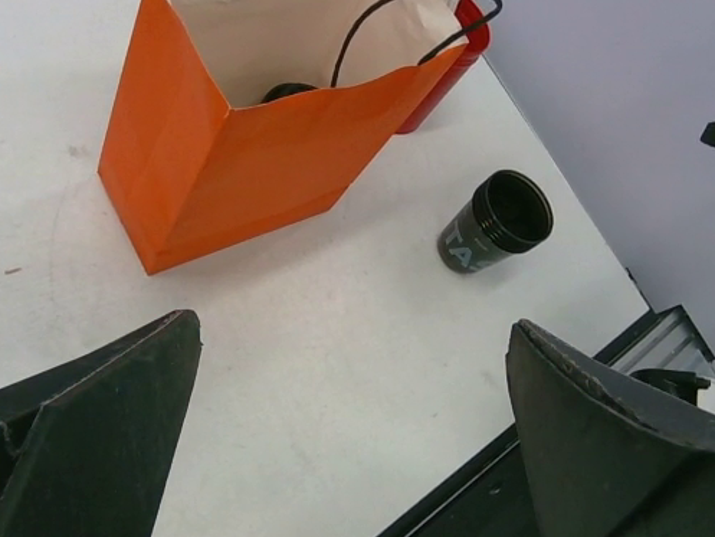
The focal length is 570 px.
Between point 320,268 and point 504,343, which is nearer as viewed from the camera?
point 320,268

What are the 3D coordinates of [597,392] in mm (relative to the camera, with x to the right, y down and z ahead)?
(40, 20, 92)

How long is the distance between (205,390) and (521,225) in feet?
1.230

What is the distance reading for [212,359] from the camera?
1.664 ft

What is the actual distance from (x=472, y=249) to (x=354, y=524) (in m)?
0.302

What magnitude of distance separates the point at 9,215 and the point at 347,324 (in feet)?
1.046

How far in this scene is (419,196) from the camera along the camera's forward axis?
27.41 inches

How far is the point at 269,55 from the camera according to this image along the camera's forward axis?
0.479m

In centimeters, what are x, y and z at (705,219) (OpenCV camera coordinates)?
(47.9, -6.7, 76.1)

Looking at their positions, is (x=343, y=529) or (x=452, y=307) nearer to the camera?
(x=343, y=529)

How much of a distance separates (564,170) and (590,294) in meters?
0.235

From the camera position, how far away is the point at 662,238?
0.816 metres

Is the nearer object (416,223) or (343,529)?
(343,529)

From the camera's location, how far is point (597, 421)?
8.8 cm

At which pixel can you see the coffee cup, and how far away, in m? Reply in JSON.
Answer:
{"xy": [488, 225], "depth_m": 0.582}

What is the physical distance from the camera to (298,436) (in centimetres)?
51.3

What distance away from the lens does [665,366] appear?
0.779 metres

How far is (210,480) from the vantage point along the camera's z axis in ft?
1.533
